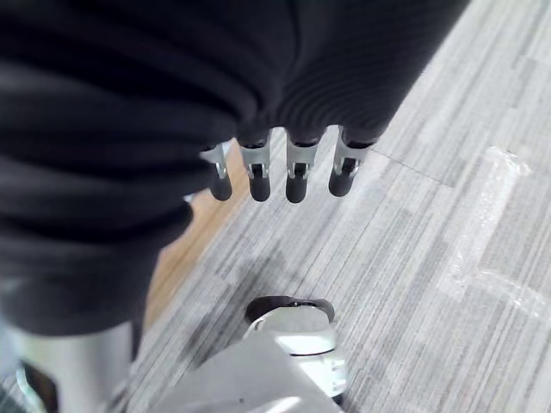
**Question:** Estimate depth: the spot at (452, 91).
**Answer:** ~67.5 cm.

**Question:** Estimate depth: the spot at (412, 345).
**Answer:** ~53.6 cm.

**Question:** Estimate depth: the spot at (242, 201).
**Answer:** ~63.7 cm.

**Question:** Estimate depth: the spot at (475, 181).
**Answer:** ~60.7 cm.

